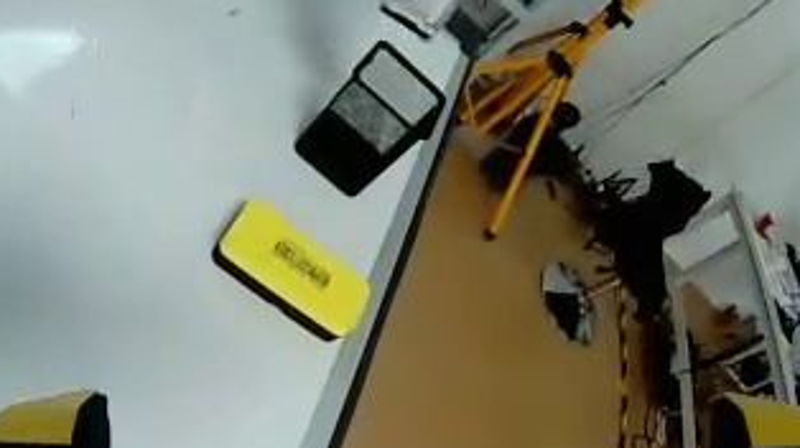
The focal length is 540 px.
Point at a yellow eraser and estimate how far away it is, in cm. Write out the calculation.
Pixel: (263, 250)
Edges: (229, 224), (358, 320)
Size in pixels = √((358 − 229)² + (320 − 224)²) = 161 px
True size ≈ 11.1 cm
Depth = focal length × true size ÷ size in pixels = 540 × 11.1 ÷ 161 = 37.2 cm
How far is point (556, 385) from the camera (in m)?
1.776
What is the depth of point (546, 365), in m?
1.802
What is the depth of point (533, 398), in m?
1.666
